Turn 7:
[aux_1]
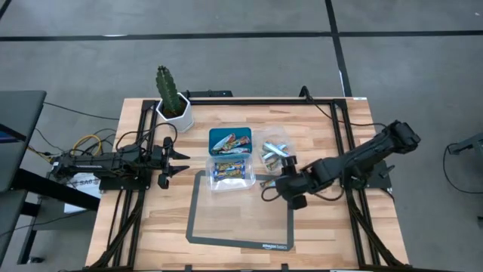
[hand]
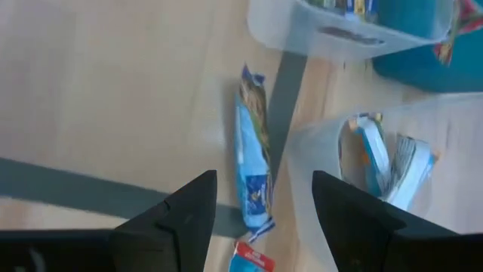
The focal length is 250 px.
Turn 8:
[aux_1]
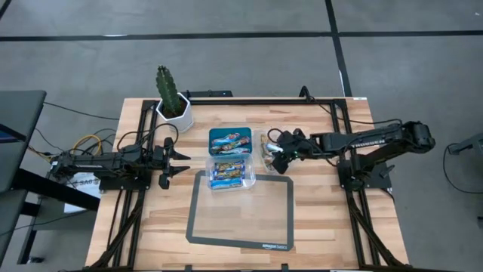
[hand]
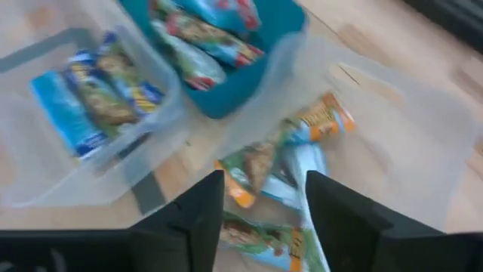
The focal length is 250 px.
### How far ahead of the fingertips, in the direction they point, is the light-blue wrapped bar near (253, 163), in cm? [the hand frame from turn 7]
~7.7 cm

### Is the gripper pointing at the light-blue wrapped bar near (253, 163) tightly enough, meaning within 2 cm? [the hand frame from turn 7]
no

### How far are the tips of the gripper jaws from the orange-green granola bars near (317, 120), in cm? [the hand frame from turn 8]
~11.8 cm

